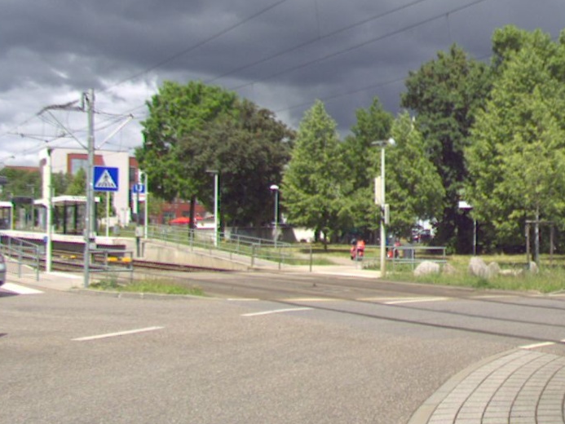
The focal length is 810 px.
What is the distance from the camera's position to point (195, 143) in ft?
197

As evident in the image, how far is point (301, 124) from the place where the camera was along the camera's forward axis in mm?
49871

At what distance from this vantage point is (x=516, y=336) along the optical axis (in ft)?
35.5

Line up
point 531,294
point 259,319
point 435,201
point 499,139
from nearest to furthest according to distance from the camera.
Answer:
1. point 259,319
2. point 531,294
3. point 499,139
4. point 435,201

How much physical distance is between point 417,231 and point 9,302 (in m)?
24.8

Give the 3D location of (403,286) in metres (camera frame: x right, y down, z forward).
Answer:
(3.44, 2.06, 22.98)

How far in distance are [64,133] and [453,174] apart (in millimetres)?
19722

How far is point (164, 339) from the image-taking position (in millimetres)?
11934

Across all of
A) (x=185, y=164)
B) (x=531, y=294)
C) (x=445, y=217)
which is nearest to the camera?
(x=531, y=294)

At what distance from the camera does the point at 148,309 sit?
16.6 meters

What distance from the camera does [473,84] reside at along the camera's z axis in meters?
45.1

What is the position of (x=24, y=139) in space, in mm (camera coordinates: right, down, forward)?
(-11443, -3201, 40280)

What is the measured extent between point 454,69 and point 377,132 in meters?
8.94

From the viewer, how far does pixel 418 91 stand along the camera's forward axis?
151 ft

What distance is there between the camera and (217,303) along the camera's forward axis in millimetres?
17485

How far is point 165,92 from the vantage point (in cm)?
7106

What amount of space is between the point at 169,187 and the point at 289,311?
168 feet

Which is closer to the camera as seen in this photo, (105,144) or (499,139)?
(499,139)

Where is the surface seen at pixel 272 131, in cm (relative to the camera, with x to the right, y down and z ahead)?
(-48, -539, 5742)

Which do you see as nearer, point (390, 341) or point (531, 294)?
point (390, 341)

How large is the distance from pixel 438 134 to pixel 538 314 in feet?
102

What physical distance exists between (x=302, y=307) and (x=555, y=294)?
631 cm

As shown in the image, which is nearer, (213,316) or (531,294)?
(213,316)
